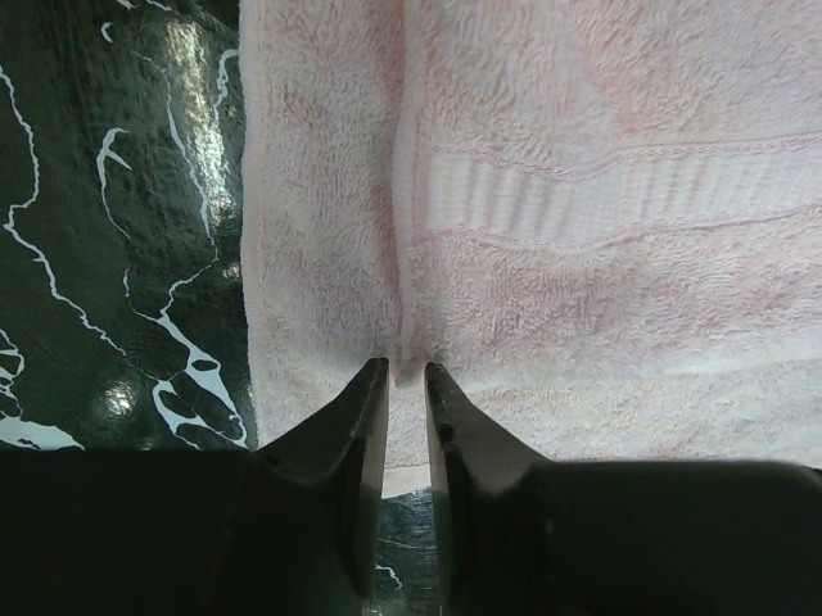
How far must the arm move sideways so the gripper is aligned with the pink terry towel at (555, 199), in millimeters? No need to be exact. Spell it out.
right by forty millimetres
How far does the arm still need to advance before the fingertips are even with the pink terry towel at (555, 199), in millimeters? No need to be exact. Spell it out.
twenty-seven millimetres
